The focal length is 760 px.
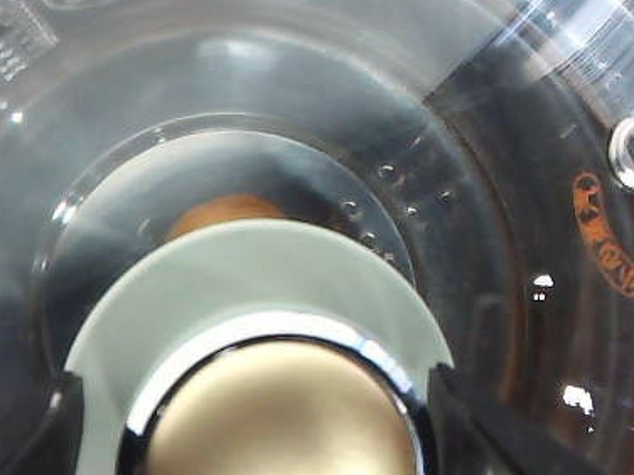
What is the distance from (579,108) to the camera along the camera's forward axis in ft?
0.62

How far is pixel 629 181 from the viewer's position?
0.19 metres

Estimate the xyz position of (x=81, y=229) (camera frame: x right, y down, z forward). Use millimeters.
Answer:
(-80, -3, 258)

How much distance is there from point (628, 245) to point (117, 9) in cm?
14.7

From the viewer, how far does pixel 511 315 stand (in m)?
0.26

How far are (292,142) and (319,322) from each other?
0.526 feet

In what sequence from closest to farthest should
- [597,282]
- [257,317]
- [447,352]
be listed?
[257,317]
[447,352]
[597,282]

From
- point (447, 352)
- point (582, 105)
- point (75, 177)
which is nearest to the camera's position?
point (447, 352)

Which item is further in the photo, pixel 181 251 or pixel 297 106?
pixel 297 106

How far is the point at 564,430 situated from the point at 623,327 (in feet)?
0.13

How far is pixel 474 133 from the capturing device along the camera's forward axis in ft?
0.79

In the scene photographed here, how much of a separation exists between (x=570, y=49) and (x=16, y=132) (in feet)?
0.50

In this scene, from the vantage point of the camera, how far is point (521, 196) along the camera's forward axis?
23.8 cm

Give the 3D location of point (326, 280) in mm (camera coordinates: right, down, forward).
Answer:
(1, 7, 123)

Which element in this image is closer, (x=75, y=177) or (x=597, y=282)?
(x=597, y=282)

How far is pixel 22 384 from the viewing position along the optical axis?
253mm

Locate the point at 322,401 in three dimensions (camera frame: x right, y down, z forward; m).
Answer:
(0.001, 0.023, 0.109)

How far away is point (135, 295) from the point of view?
12.5 centimetres

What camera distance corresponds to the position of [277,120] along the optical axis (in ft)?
0.85

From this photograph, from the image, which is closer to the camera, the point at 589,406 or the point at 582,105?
the point at 582,105

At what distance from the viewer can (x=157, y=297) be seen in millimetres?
123

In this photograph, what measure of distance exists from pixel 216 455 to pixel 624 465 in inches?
5.61

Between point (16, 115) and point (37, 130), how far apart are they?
0.040 feet
